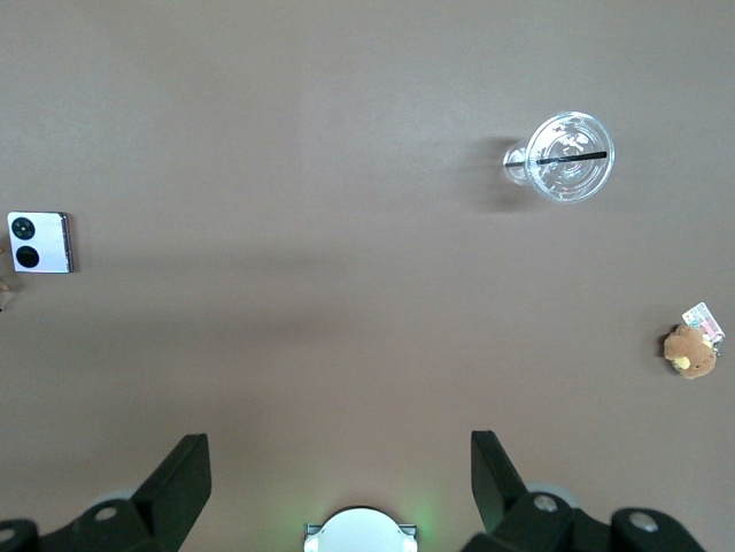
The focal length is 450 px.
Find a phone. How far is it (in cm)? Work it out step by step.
Position in the image: (40, 242)
Edges: (9, 242), (71, 242)
Apparent span = 71 - 9 = 62 px
Physical span: about 8.3 cm
Depth = focal length * physical span / apparent span = 450 * 8.3 / 62 = 60.2 cm
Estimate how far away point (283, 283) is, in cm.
65.0
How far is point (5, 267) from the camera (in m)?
0.64
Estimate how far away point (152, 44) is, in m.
0.58
